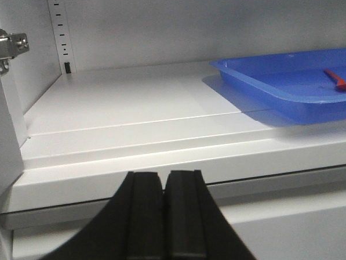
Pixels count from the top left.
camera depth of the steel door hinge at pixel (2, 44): 19.4 cm
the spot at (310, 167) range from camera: 26.0 cm
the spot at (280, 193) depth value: 27.4 cm
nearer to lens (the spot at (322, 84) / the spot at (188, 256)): the spot at (188, 256)
